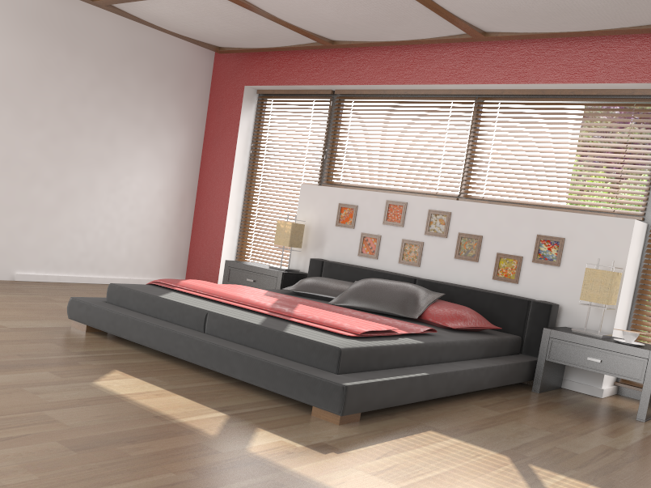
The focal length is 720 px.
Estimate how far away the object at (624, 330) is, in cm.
439.5
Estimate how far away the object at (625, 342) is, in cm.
441.3
